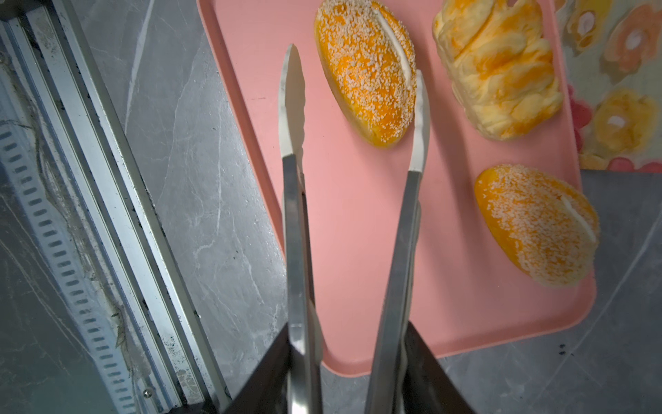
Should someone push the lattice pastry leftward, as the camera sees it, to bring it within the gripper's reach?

yes

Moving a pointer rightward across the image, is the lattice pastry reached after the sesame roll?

yes

